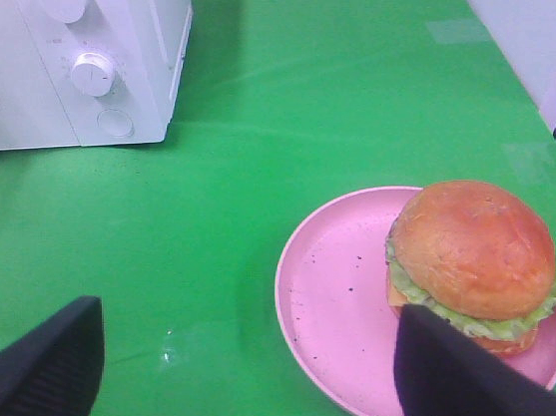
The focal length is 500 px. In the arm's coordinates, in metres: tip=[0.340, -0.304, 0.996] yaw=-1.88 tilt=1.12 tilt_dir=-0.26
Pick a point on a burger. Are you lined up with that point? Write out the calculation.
Burger: at (473, 258)
Going straight down, the gripper lands: below the picture
Error right in the picture ≈ 0.125 m
Error up in the picture ≈ 0.128 m
Picture right, in the arm's axes = (cos(yaw), sin(yaw)) = (cos(-1.88), sin(-1.88)) = (-0.304, -0.953)
Picture up, in the arm's axes = (-sin(yaw), cos(yaw)) = (0.953, -0.304)
Move = error right · picture right + error up · picture up = 0.125 · (-0.304, -0.953) + 0.128 · (0.953, -0.304) = (0.084, -0.158) m
Target = tip + move = (0.340, -0.304) + (0.084, -0.158) = (0.424, -0.462) m
Distance to move = √(0.084² + (-0.158)²) = 0.179 m
Lined up (within 0.02 m)? 0.179 ≥ 0.02, so no
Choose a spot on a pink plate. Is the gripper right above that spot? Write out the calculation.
Pink plate: at (333, 294)
Going straight down, the gripper lands: below the picture
Error right in the picture ≈ 0.047 m
Error up in the picture ≈ 0.163 m
Picture right, in the arm's axes = (cos(yaw), sin(yaw)) = (cos(-1.88), sin(-1.88)) = (-0.304, -0.953)
Picture up, in the arm's axes = (-sin(yaw), cos(yaw)) = (0.953, -0.304)
Move = error right · picture right + error up · picture up = 0.047 · (-0.304, -0.953) + 0.163 · (0.953, -0.304) = (0.141, -0.094) m
Target = tip + move = (0.340, -0.304) + (0.141, -0.094) = (0.481, -0.398) m
Distance to move = √(0.141² + (-0.094)²) = 0.169 m
Lined up (within 0.02 m)? 0.169 ≥ 0.02, so no
